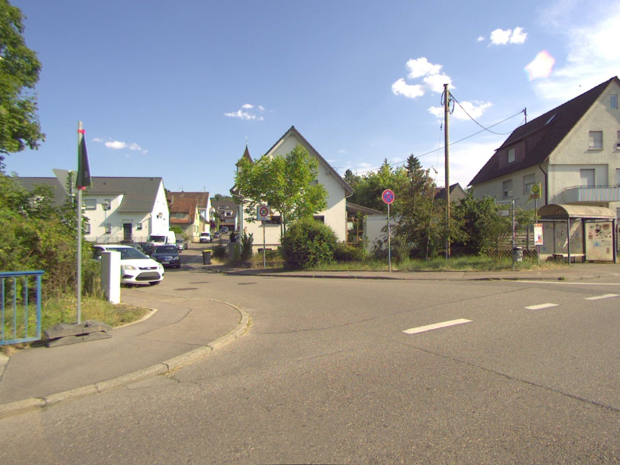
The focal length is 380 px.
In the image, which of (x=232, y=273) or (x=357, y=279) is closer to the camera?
(x=357, y=279)

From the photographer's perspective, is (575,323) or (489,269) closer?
(575,323)

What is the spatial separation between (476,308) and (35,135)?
16.0 m

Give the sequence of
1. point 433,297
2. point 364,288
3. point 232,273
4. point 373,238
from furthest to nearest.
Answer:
point 373,238, point 232,273, point 364,288, point 433,297

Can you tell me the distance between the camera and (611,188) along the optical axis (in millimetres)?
26272

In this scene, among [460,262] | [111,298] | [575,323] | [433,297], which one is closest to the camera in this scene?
[575,323]

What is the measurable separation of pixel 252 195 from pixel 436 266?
13367 mm

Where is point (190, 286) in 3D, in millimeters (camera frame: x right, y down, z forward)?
(-4048, 1747, 12834)

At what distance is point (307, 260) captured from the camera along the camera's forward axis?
19483 mm

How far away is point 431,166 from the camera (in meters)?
19.4

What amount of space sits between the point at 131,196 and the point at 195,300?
154ft

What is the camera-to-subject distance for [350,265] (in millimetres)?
18190

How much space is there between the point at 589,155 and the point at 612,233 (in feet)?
22.9

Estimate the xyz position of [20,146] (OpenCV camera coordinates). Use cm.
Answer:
(-1074, -306, 1411)

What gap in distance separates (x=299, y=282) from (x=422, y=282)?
416 centimetres

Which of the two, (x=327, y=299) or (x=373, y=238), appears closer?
(x=327, y=299)

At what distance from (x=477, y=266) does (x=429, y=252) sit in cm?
444

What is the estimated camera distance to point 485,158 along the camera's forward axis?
130ft

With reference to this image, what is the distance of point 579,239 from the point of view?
19.9m

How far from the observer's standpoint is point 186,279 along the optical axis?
15.4 meters

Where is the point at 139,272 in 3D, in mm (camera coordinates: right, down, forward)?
(-5977, 1361, 13301)

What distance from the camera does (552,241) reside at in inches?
738

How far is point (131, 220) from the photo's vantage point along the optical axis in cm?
4943
